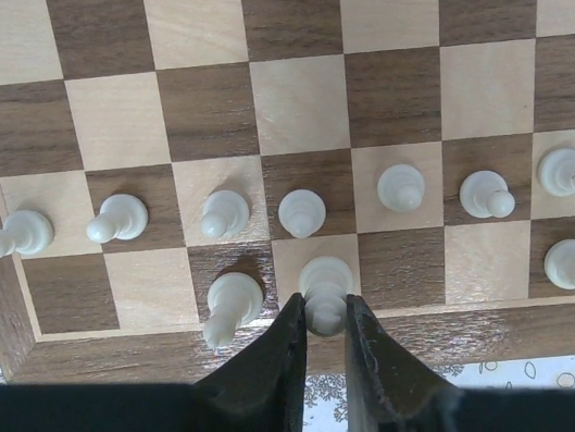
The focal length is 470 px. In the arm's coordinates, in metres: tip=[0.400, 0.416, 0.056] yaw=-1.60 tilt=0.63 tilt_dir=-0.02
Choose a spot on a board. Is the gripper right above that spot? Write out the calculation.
Board: pixel (164, 90)
Going straight down, the gripper lands at: (328, 303)
Gap right in the image ≈ -0.053 m
Gap up in the image ≈ 0.066 m
Image right, in the arm's axes = (cos(yaw), sin(yaw)) = (cos(-1.60), sin(-1.60)) = (-0.029, -1.000)
Image up, in the arm's axes = (-sin(yaw), cos(yaw)) = (1.000, -0.029)
Move = gap right · image right + gap up · image up = -0.053 · (-0.029, -1.000) + 0.066 · (1.000, -0.029) = (0.068, 0.051) m
Target = tip + move = (0.400, 0.416) + (0.068, 0.051) = (0.468, 0.467) m
Distance to move = √(0.068² + 0.051²) = 0.085 m
Lined up (within 0.02 m)? 0.085 ≥ 0.02, so no
